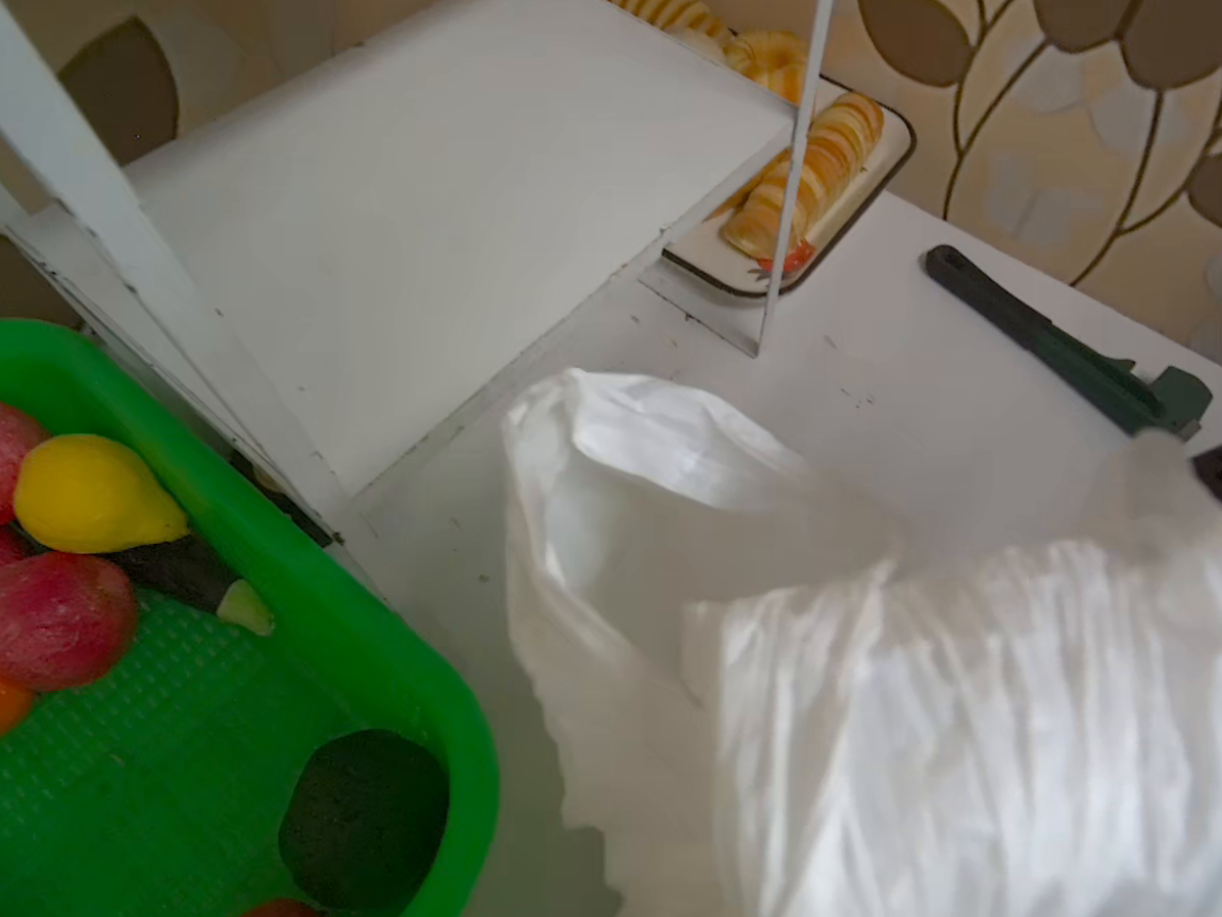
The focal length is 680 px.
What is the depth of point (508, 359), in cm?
26.2
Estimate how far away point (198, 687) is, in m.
0.354
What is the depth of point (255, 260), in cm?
27.7
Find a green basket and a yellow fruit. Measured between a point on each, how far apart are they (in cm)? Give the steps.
Green basket: at (80, 843), depth ≈ 31.9 cm
Yellow fruit: at (93, 503), depth ≈ 31.4 cm
Gap across the image ≈ 14.9 cm
Depth gap = 31.9 − 31.4 = 0.5 cm
Total distance = √(gap across the image² + depth gap²) = √(14.9² + 0.5²) = 14.9 cm
